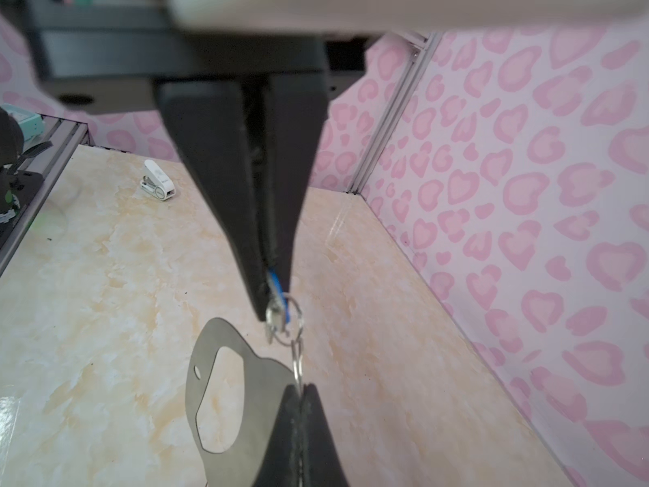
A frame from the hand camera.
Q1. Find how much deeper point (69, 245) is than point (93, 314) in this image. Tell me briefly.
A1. Roughly 48 millimetres farther from the camera.

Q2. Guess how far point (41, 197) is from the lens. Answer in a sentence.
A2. It's 378 millimetres away.

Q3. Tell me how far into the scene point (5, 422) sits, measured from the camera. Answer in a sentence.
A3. It's about 207 millimetres away.

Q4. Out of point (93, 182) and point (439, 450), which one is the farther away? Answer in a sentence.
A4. That's point (93, 182).

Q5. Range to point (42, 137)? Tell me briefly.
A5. Looks like 473 millimetres.

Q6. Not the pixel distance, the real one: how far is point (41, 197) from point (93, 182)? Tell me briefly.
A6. About 78 millimetres.

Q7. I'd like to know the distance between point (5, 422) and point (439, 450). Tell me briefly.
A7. Around 459 millimetres, point to point.

